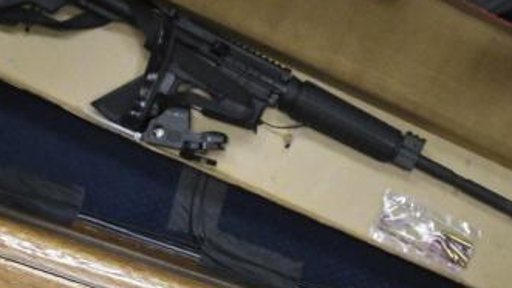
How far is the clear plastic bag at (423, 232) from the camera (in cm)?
126.4
